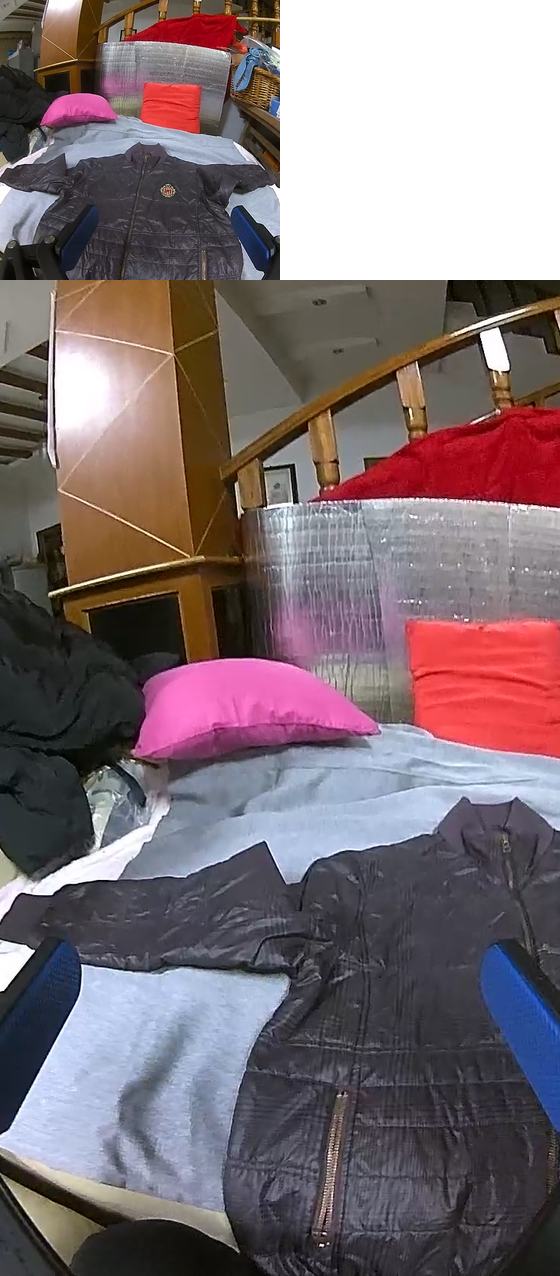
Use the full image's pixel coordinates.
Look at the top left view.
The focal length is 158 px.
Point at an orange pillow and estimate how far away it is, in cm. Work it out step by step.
Pixel: (171, 106)
Edge pixels: (142, 102), (200, 109)
Span in the image = √((200 − 142)² + (109 − 102)²) = 58 px
True span ≈ 38.7 cm
Distance from the camera = focal length × true span / span in the image = 158 × 38.7 / 58 = 105.4 cm
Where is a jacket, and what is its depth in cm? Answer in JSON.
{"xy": [150, 222], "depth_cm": 35.6}
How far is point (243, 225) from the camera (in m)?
0.090
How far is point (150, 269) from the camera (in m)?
0.260
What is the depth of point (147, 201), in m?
0.417
